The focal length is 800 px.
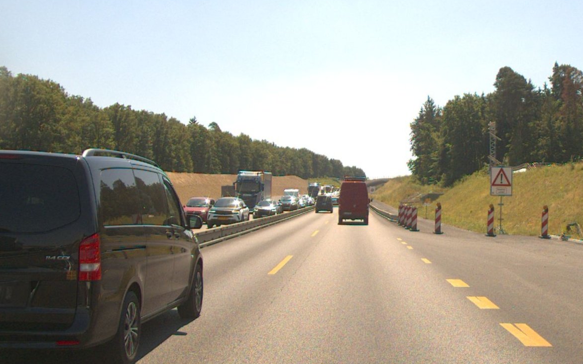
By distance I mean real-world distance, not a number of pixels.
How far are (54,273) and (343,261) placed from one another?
1505 centimetres

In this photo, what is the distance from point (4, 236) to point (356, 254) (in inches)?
716

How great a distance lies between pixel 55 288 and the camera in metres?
5.88

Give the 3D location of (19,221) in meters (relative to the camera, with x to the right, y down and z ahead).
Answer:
(-1.88, 0.27, 5.82)

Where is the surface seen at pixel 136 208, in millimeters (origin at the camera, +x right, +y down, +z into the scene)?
(-1441, 236, 7733)

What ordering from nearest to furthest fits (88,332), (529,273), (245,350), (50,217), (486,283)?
1. (50,217)
2. (88,332)
3. (245,350)
4. (486,283)
5. (529,273)

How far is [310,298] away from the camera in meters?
12.7

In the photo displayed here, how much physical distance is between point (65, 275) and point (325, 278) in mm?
10474

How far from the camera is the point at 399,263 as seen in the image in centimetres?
2002

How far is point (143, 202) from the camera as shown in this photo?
325 inches

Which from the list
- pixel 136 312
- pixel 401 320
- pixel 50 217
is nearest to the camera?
pixel 50 217

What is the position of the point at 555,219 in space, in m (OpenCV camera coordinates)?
(14.04, 1.87, 41.65)

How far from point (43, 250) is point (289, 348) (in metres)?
3.30

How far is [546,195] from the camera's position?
50666mm

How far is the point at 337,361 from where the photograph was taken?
7.73 metres

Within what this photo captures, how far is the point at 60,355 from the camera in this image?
588cm

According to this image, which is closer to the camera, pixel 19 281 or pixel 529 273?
pixel 19 281

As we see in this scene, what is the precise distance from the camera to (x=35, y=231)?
5759 millimetres

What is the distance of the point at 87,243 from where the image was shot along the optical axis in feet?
20.8

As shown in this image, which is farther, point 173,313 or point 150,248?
point 173,313

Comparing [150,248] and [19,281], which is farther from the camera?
[150,248]

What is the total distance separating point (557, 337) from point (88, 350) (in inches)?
212

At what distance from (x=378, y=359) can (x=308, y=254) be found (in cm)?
1565
